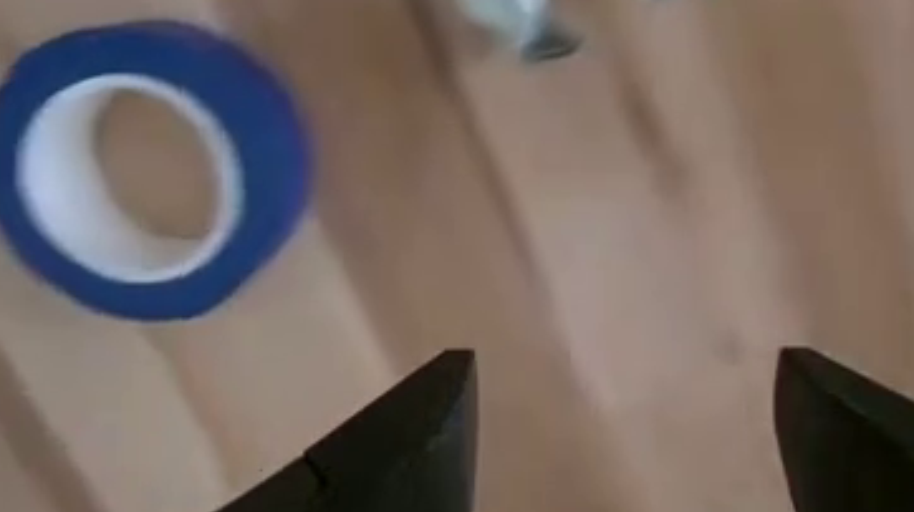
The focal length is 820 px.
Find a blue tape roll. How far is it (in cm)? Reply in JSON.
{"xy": [150, 278], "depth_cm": 17.6}
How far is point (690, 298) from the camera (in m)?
0.20
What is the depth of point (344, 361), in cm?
20.8
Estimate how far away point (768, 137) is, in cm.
19.4
